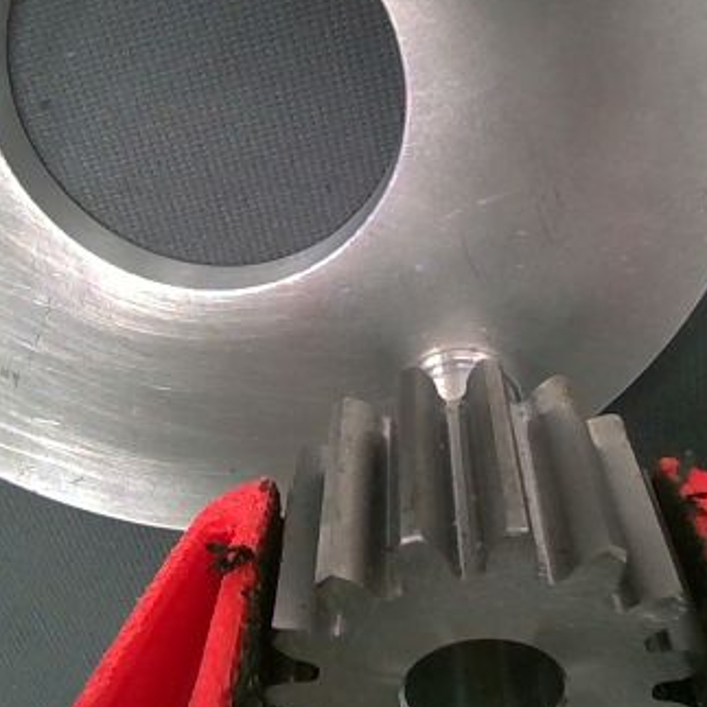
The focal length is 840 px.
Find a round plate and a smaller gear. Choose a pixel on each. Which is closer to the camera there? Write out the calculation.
Round plate: at (603, 86), depth ≈ 9.7 cm
Smaller gear: at (480, 600), depth ≈ 7.3 cm
Depths: 7.3 < 9.7
Closer to the camera: smaller gear
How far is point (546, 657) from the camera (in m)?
0.081
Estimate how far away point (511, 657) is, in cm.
8.4
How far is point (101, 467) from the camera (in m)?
0.126
